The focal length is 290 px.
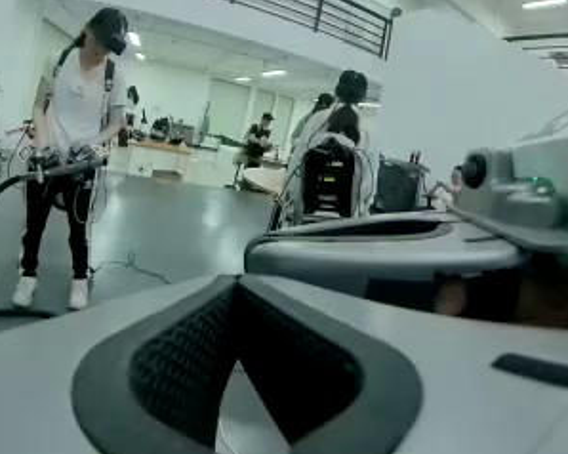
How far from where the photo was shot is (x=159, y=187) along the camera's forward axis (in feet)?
12.129

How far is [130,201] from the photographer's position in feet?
9.681

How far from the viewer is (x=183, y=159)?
4566 millimetres

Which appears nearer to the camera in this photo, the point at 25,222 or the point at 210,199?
the point at 25,222

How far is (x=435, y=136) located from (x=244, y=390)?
4.269 meters

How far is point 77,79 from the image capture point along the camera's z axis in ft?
3.148

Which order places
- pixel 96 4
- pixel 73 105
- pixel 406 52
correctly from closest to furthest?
1. pixel 73 105
2. pixel 96 4
3. pixel 406 52

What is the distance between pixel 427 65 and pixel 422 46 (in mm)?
417

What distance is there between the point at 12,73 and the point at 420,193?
619.9 cm

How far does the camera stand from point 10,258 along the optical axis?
1.421 m

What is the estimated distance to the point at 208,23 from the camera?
128.44 inches

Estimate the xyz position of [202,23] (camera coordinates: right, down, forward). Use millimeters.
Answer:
(-1086, -2811, 3227)

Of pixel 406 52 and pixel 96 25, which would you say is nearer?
pixel 96 25

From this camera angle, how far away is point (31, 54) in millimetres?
2971

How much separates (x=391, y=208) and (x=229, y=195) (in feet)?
7.613

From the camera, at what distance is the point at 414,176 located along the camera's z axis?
150.44 inches

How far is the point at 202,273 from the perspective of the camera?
2.180 meters

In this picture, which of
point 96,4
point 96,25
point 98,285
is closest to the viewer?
point 96,25

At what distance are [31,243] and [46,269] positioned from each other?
402 millimetres

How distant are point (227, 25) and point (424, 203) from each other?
3.804 meters

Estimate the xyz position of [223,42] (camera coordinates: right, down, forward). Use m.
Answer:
(-0.929, -2.983, 3.969)

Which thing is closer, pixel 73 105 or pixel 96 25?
pixel 96 25

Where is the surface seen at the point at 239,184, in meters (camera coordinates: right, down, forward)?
(-0.761, -0.719, 4.881)
